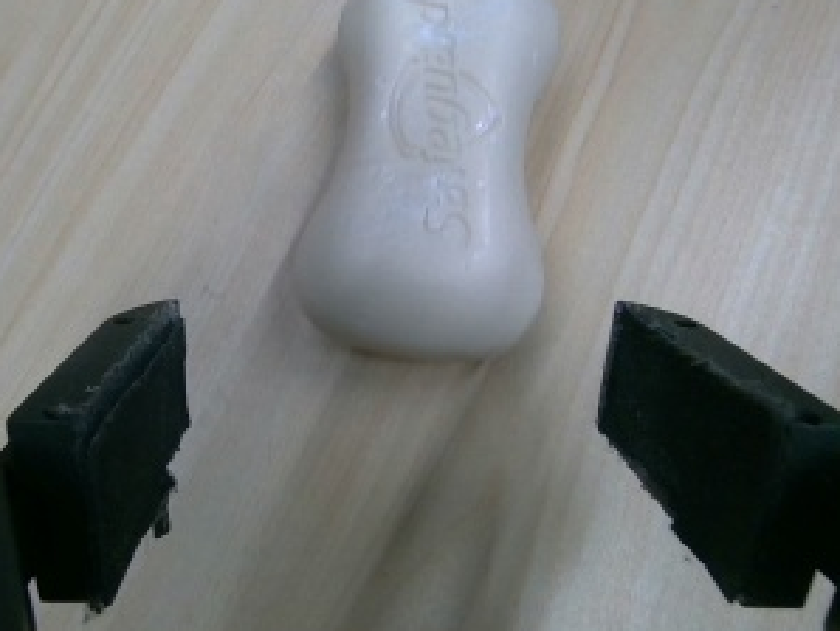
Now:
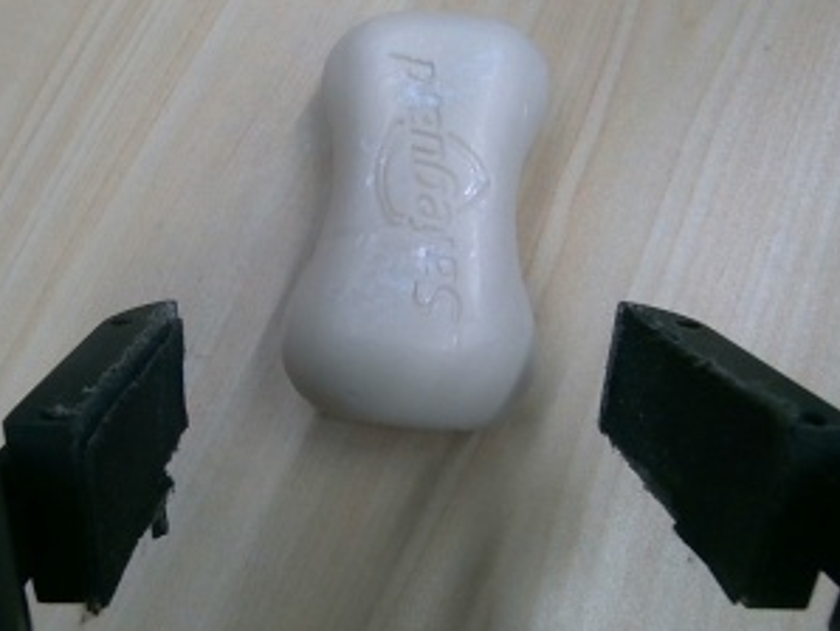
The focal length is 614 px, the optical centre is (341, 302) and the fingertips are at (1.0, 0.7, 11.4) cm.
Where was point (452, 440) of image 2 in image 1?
[458, 378]
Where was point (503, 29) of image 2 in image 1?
out of view
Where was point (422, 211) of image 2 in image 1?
[433, 144]
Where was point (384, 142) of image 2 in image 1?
[399, 79]
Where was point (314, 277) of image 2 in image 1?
[328, 208]
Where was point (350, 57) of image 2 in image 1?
[367, 1]
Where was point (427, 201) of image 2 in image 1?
[438, 134]
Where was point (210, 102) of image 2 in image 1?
[228, 54]
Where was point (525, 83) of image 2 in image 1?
[536, 28]
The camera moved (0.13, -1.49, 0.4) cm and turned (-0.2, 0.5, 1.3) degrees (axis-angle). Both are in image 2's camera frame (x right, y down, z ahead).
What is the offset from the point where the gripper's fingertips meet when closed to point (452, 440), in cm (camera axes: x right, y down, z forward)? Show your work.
In image 1: (458, 378)
Lens distortion: small
Corrected for the turn = (458, 378) rotated by (0.2, -0.5, -1.3) degrees = (454, 373)
Shift in y = 373 − 440 = -67 px
Pixels from centre = 373 − 302 = 71 px
Depth = (focal length × move down − pixels from centre × move ahead) ÷ shift = (614 × (-1.49) − 71 × 0.4) ÷ (-67) = (-914.86 − 28.4) ÷ (-67) = -943.26 ÷ (-67) = 14.1 cm
Right of the camera = (x − centre x) × depth ÷ focal length = (452 − 341) × 14.1 ÷ 614 = 2.5 cm
Down from the camera = (y − centre y) × depth ÷ focal length = (440 − 302) × 14.1 ÷ 614 = 3.2 cm
Offset = (right, down, depth) − fingertips = (2.5, 3.2, 14.1) − (1.0, 0.7, 11.4) = (1.5, 2.5, 2.7) cm
Would the fingertips close on that exact spot? no
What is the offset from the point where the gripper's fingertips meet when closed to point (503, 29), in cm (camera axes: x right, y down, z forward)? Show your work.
In image 1: out of view, so can't triangulate
Depth ≈ 13.0 cm
Right of the camera = (x − centre x) × depth ÷ focal length = (503 − 341) × 13.0 ÷ 614 = 3.4 cm
Down from the camera = (y − centre y) × depth ÷ focal length = (29 − 302) × 13.0 ÷ 614 = -5.8 cm
Offset = (right, down, depth) − fingertips = (3.4, -5.8, 13.0) − (1.0, 0.7, 11.4) = (2.4, -6.5, 1.6) cm
Would the fingertips close on that exact spot? no
